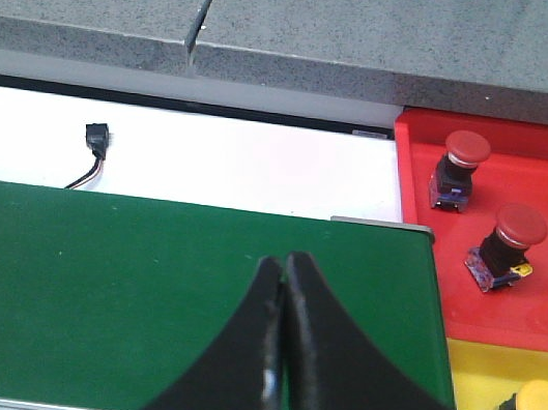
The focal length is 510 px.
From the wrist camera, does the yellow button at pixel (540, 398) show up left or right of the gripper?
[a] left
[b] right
b

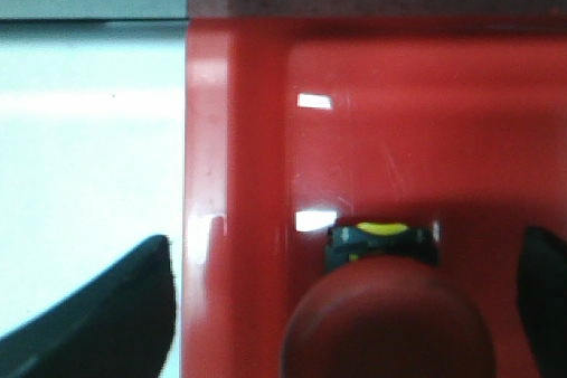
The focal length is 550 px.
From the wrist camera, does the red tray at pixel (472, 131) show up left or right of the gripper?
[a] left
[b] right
b

